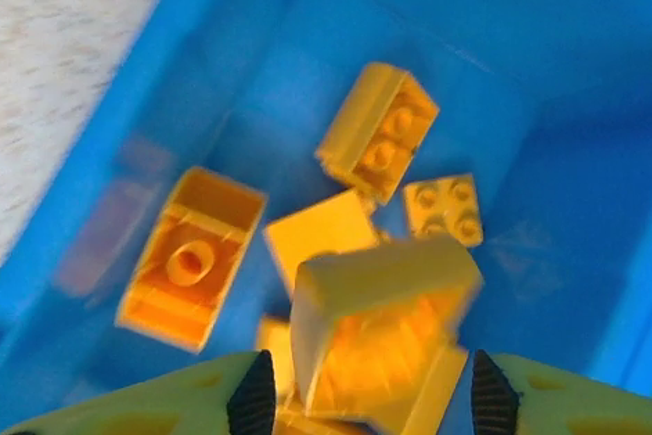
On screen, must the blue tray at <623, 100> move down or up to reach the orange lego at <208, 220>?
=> down
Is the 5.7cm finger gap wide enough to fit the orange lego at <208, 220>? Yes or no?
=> yes
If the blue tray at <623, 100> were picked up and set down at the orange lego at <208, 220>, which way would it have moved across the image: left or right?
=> left
